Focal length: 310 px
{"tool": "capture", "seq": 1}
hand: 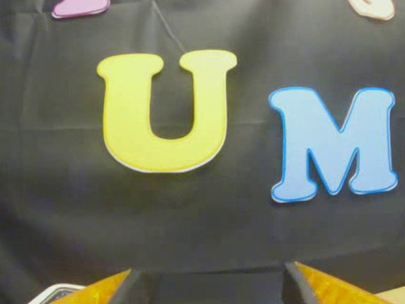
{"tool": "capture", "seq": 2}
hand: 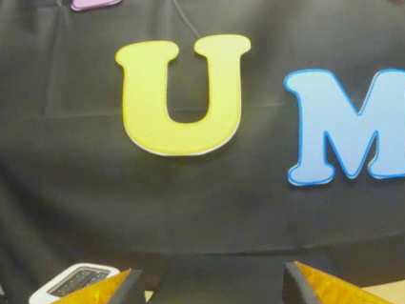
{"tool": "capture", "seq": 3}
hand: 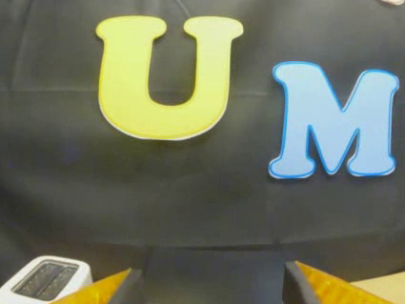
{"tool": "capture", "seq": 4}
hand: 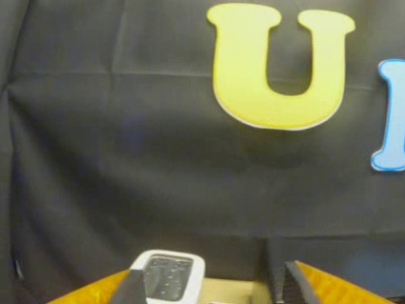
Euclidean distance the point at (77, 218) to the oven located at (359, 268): 69 cm
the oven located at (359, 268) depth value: 46 cm
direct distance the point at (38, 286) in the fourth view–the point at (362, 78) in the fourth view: 117 cm
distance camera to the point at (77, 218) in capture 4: 76 cm
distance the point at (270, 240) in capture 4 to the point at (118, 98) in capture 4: 50 cm
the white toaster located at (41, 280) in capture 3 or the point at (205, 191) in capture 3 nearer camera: The white toaster located at (41, 280) in capture 3
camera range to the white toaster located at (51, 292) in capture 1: 53 cm
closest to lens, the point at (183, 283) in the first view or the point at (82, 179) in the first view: The point at (183, 283) in the first view
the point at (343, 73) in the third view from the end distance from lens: 69 cm
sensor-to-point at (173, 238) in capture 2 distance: 76 cm
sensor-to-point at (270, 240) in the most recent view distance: 62 cm
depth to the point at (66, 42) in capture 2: 78 cm
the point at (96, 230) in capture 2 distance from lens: 79 cm
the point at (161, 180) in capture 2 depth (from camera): 75 cm
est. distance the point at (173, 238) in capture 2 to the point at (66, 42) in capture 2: 70 cm
